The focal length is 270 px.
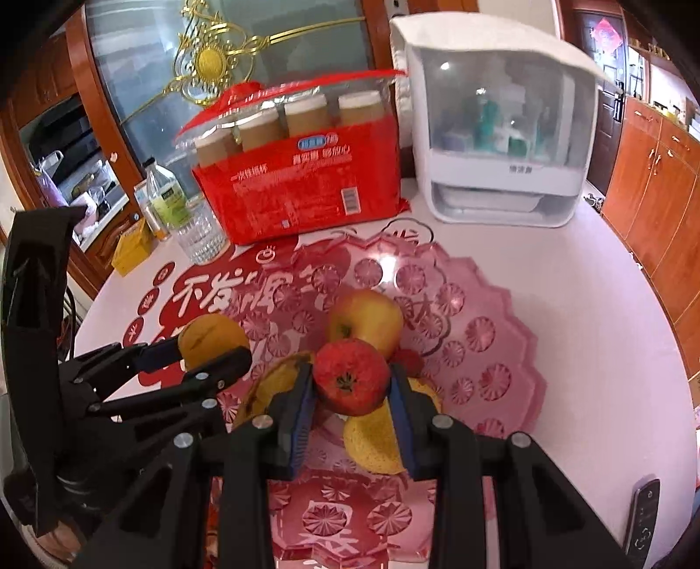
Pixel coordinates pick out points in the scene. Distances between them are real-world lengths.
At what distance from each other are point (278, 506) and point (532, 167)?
44.8cm

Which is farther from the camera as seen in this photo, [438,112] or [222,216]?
[222,216]

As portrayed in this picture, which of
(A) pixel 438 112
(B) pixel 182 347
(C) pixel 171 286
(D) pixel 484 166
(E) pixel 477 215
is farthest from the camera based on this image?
(C) pixel 171 286

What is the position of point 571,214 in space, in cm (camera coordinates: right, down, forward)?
(33.9, -13.4, 29.2)

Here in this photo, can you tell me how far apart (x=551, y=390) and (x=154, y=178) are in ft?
2.35

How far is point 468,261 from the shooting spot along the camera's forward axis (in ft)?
0.71

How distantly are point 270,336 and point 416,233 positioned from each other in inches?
9.32

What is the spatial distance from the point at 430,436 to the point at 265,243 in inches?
15.50

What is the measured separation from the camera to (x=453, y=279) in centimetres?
22.5

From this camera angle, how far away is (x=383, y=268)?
26.1 centimetres

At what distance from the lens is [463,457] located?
62mm

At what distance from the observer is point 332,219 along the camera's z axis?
1.240 feet

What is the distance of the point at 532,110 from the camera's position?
0.675ft

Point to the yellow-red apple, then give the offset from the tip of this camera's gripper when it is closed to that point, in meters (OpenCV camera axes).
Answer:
[368, 319], offset (0.012, -0.023, 0.071)

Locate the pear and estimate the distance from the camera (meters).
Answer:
(376,442), 0.148 meters

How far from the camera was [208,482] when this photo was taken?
6.1 cm

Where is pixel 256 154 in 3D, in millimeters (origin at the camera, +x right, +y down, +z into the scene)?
(-121, -187, 290)

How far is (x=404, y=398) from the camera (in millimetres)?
93

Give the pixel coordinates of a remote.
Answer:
(641,517)

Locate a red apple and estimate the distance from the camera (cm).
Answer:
[352, 376], 10.6 cm

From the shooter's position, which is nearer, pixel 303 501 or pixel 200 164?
pixel 303 501
